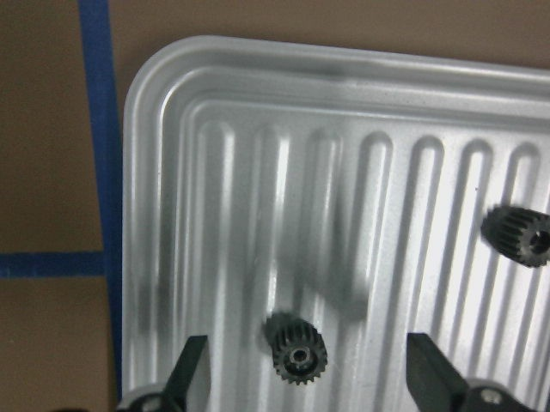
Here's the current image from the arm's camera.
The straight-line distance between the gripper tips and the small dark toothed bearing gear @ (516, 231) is 9 cm.
